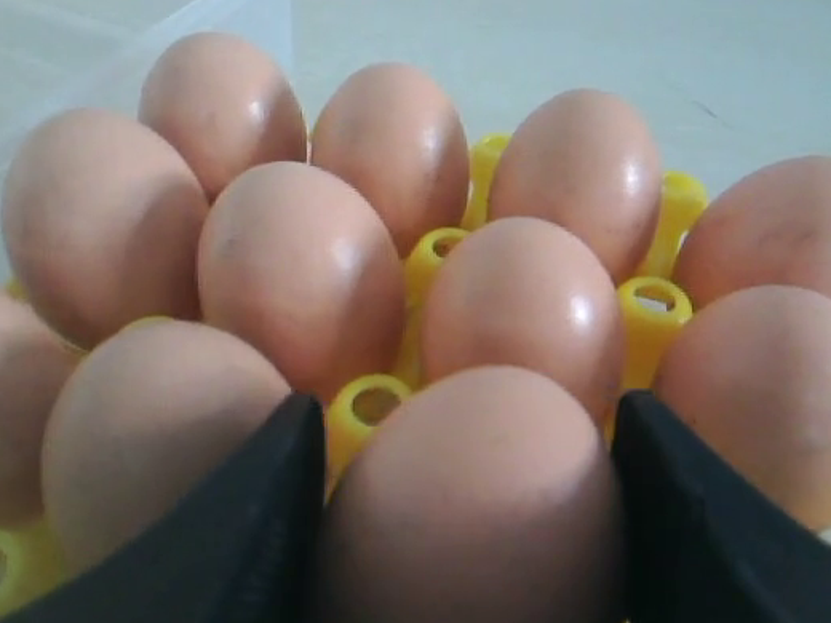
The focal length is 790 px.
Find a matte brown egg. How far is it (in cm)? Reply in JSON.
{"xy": [469, 559], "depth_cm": 8.4}
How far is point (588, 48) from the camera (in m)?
0.364
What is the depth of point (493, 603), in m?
0.084
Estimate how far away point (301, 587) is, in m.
0.102
